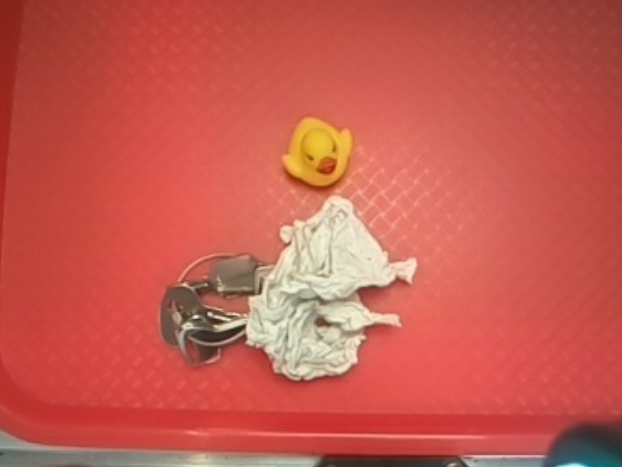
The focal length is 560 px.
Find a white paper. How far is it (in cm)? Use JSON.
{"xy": [317, 287], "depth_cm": 24.4}
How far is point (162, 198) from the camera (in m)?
0.280
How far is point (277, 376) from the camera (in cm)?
27.5
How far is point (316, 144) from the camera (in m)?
0.259
